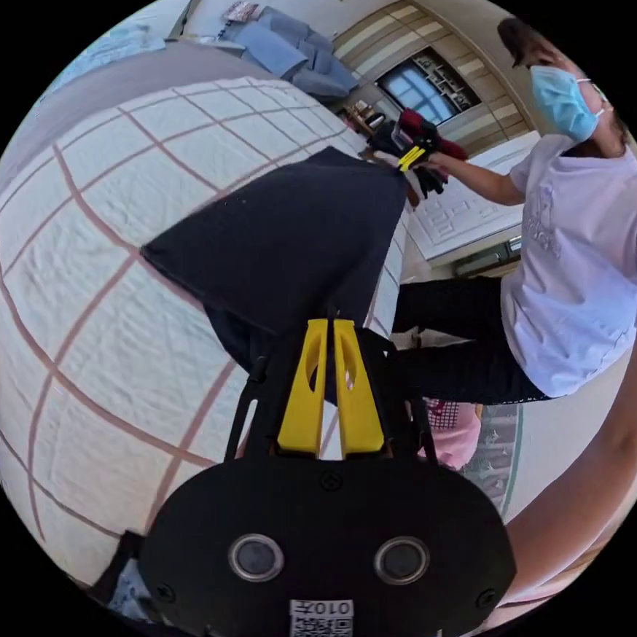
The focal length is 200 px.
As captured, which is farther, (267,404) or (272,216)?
(272,216)

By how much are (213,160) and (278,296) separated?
0.915ft

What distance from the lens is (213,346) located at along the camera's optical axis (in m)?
0.21

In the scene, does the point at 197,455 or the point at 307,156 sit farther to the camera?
the point at 307,156

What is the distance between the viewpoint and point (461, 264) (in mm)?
2817

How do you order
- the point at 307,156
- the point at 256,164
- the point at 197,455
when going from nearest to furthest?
the point at 197,455, the point at 256,164, the point at 307,156

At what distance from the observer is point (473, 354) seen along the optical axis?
1.357ft

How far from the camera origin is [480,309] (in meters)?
0.45

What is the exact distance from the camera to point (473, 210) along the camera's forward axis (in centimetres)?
154.5

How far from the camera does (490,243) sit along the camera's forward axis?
1.64 m

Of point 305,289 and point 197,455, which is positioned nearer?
point 197,455

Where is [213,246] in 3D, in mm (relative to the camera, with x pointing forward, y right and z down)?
(227, -132, -90)

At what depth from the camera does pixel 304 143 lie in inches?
17.35

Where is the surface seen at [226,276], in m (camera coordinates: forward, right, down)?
(0.229, -0.111, -0.051)

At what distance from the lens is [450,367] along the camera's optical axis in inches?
17.30

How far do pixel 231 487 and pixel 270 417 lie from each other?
2.9 centimetres

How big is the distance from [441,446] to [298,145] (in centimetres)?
111.0

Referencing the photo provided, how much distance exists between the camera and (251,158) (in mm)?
315

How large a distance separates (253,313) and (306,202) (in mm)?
215

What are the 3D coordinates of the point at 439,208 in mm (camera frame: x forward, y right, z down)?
(1748, 1275, -1167)

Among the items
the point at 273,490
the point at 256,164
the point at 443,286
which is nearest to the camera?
the point at 273,490

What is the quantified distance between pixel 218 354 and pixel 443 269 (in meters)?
3.06

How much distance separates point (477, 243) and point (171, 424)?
263.2 cm
